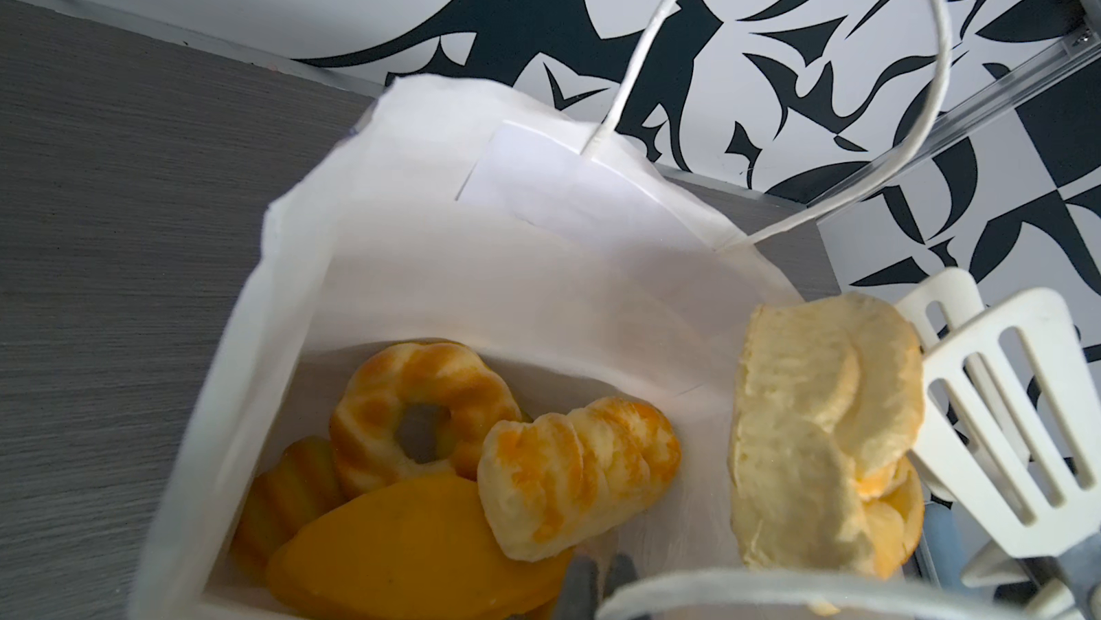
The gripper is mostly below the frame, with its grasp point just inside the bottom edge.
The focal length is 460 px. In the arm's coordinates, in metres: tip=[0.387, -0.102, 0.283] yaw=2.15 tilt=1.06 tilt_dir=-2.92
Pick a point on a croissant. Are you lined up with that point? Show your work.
Croissant: pixel (572, 473)
Going straight down, the gripper lands at: (364, 590)
Offset right in the image ≈ 0.050 m
Offset up in the image ≈ 0.044 m
Image right, in the arm's axes = (cos(yaw), sin(yaw)) = (cos(2.15), sin(2.15)) = (-0.547, 0.837)
Image up, in the arm's axes = (-sin(yaw), cos(yaw)) = (-0.837, -0.547)
Move = offset right × image right + offset up × image up = 0.050 × (-0.547, 0.837) + 0.044 × (-0.837, -0.547) = (-0.064, 0.018) m
Target = tip + move = (0.387, -0.102) + (-0.064, 0.018) = (0.323, -0.084) m
Distance to move = √((-0.064)² + 0.018²) = 0.066 m
Lined up (within 0.02 m)? 0.066 ≥ 0.02, so no
